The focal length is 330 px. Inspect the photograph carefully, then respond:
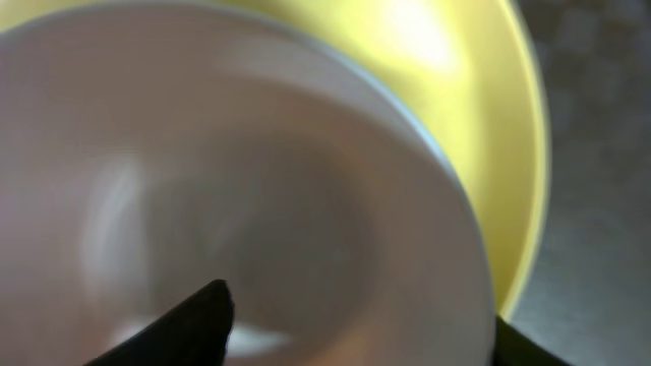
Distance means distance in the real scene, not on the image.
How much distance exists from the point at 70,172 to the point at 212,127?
0.153 feet

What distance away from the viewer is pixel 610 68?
0.106 m

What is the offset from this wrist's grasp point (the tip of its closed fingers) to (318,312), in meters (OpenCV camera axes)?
(-0.002, 0.009, 0.015)

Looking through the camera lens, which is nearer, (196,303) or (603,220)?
(196,303)

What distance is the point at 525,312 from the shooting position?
114mm

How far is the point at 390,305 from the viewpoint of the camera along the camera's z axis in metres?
0.102

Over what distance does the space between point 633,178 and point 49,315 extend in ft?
0.644

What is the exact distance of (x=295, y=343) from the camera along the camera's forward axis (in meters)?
0.111

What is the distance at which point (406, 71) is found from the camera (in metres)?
0.105

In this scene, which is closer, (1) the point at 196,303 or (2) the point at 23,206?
(1) the point at 196,303

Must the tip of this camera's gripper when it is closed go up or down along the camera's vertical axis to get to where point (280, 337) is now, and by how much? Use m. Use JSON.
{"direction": "down", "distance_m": 0.018}

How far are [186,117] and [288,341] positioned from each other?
80 millimetres

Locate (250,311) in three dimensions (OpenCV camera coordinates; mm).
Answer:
(-26, 43, 111)

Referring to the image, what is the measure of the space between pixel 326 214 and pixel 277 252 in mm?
21

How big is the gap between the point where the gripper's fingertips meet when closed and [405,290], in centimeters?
2.5

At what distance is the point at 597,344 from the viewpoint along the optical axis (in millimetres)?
115

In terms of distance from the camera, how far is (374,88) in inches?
4.03

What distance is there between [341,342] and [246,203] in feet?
0.180

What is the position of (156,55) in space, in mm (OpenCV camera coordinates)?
(-51, -38, 97)

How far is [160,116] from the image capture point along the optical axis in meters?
0.103

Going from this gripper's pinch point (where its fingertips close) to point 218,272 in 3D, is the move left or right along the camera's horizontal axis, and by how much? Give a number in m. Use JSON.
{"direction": "left", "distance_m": 0.036}

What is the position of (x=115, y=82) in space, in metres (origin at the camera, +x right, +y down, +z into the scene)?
(-0.064, -0.030, 0.098)

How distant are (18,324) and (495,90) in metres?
0.165

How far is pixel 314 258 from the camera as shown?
11.0 cm
